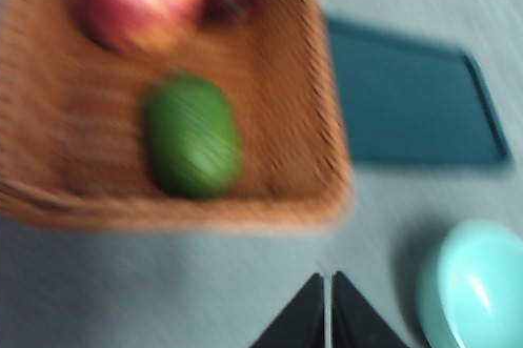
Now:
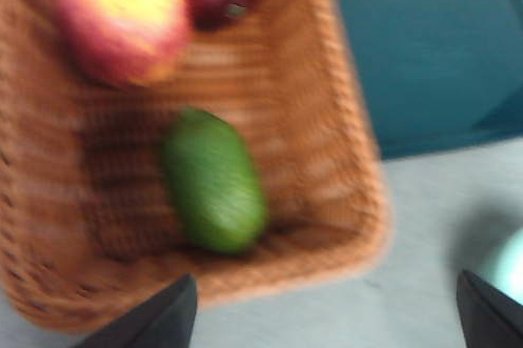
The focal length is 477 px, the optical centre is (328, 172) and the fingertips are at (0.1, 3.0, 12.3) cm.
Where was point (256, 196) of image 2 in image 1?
[234, 148]
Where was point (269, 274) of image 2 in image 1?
[236, 213]
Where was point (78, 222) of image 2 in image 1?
[50, 154]
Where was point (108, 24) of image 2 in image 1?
out of view
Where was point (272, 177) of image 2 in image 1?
[247, 156]
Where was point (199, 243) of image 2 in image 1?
[170, 183]
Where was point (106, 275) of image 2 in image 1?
[71, 195]
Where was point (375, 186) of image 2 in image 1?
[340, 162]
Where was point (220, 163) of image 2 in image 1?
[208, 112]
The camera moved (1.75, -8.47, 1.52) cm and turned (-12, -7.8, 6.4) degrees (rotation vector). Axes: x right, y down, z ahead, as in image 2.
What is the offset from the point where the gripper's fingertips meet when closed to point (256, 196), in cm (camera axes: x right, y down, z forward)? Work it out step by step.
Match in image 1: (234, 148)
Lens distortion: small
Corrected for the turn = (234, 148) rotated by (12, 7.8, -6.4) degrees = (291, 54)
Shift in y = 54 - 196 = -142 px
Pixels from centre = 54 - 172 = -118 px
Depth = (focal length * move down - pixels from centre * move ahead) / shift = (477 * (-8.47) - (-118) * 1.52) / (-142) = (-4040.19 - (-179.36)) / (-142) = -3860.83 / (-142) = 27.2 cm
Right of the camera = (x - centre x) * depth / focal length = (256 - 328) * 27.2 / 477 = -4.1 cm
Down from the camera = (y - centre y) * depth / focal length = (196 - 172) * 27.2 / 477 = 1.4 cm
From the fingertips = (right, down, depth) - fingertips = (-4.1, 1.4, 27.2) - (0.1, 3.0, 12.3) = (-4.2, -1.6, 14.9) cm
Between the fingers? no
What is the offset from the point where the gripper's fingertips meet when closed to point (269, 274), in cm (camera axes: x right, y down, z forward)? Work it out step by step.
Match in image 1: (236, 213)
Lens distortion: small
Corrected for the turn = (236, 213) rotated by (12, 7.8, -6.4) degrees = (301, 119)
Shift in y = 119 - 274 = -155 px
Pixels from centre = 119 - 172 = -53 px
Depth = (focal length * move down - pixels from centre * move ahead) / shift = (477 * (-8.47) - (-53) * 1.52) / (-155) = (-4040.19 - (-80.56)) / (-155) = -3959.63 / (-155) = 25.5 cm
Right of the camera = (x - centre x) * depth / focal length = (269 - 328) * 25.5 / 477 = -3.2 cm
Down from the camera = (y - centre y) * depth / focal length = (274 - 172) * 25.5 / 477 = 5.5 cm
From the fingertips = (right, down, depth) - fingertips = (-3.2, 5.5, 25.5) - (0.1, 3.0, 12.3) = (-3.3, 2.5, 13.2) cm
Between the fingers? no
